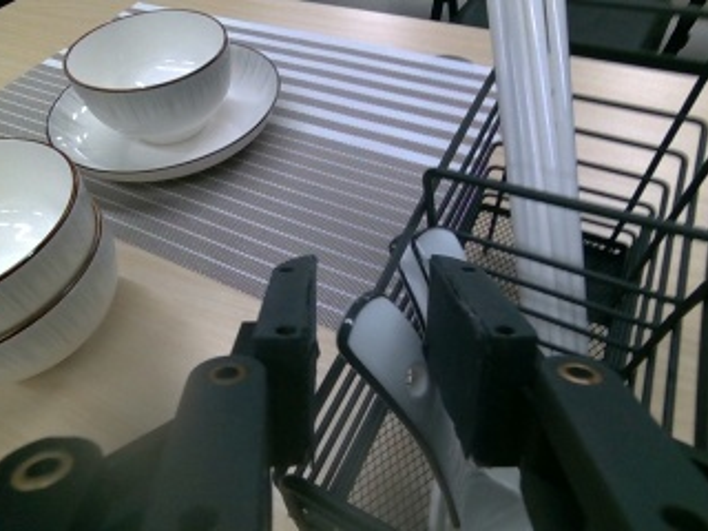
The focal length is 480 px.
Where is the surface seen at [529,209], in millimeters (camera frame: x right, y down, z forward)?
(70, -23, 196)

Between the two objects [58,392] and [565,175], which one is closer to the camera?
[565,175]

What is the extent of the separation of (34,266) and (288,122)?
0.246 m

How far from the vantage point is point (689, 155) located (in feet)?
1.158

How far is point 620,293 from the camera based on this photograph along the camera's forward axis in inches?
10.09

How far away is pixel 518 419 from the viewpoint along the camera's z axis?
0.077m

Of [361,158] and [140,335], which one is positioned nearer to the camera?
[140,335]

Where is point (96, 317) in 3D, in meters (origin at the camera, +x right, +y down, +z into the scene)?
(-0.131, 0.026, 0.237)

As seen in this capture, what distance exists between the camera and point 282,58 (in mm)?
458

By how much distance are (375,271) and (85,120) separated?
0.275m

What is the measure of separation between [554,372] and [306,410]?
0.126ft

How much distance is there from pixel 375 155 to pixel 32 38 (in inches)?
17.04

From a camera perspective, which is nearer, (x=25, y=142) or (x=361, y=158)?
(x=25, y=142)

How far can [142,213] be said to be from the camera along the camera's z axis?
33.2cm

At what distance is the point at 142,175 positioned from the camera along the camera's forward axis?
1.034 feet

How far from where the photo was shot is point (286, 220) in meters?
0.324

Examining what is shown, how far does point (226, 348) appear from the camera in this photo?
26.3 cm
